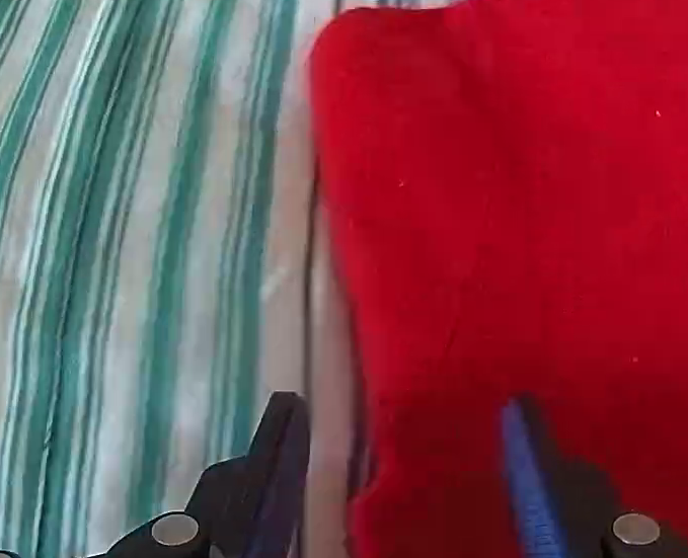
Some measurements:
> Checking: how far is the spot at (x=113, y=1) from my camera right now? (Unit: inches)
6.5
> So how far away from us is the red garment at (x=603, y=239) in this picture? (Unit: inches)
6.5
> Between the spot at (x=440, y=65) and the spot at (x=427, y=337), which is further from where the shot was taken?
spot at (x=440, y=65)
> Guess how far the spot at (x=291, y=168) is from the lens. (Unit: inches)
6.5
